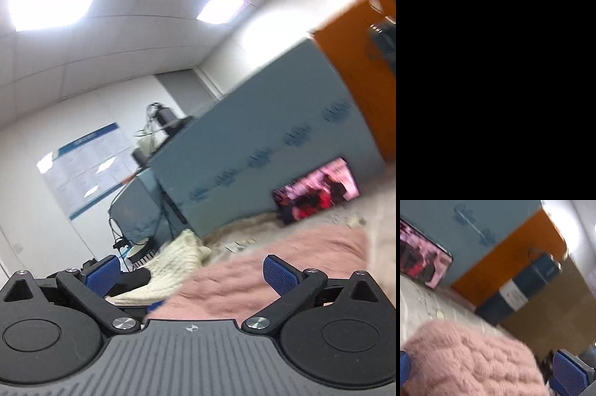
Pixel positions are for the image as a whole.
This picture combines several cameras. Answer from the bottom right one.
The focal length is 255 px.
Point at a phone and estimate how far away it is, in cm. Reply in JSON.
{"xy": [411, 255], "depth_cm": 38.7}
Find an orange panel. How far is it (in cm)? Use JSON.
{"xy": [509, 255], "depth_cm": 57.0}
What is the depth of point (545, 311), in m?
0.72
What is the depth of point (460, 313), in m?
0.49
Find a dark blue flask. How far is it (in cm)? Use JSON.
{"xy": [516, 289], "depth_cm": 56.2}
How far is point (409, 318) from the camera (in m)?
0.29
